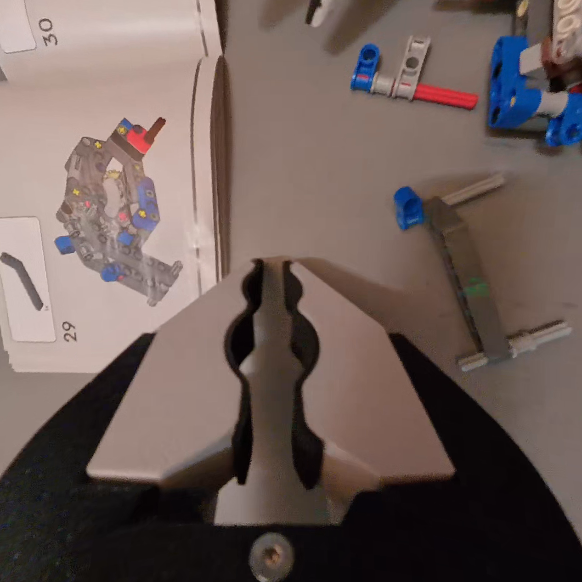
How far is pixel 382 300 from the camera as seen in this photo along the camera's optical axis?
15.0 cm

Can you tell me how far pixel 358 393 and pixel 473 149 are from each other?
4.61 inches

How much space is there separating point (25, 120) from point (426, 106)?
165 millimetres

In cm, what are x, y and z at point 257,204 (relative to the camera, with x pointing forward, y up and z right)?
(15.8, 3.6, -1.5)

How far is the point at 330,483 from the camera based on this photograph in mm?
71

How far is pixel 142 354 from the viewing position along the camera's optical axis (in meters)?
0.088

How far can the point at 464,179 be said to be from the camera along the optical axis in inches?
5.84

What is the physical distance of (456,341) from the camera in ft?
0.477

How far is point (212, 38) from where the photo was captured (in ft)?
0.522

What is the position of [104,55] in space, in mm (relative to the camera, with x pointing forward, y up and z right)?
(164, 104, -83)

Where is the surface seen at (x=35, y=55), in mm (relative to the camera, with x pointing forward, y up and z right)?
(165, 105, -115)

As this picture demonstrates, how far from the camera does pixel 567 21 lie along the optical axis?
123 millimetres

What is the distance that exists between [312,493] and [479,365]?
0.082 meters

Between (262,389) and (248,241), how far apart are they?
0.205ft

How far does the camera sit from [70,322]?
15.9 centimetres

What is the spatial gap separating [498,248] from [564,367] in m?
0.050

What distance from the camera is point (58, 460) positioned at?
63 mm
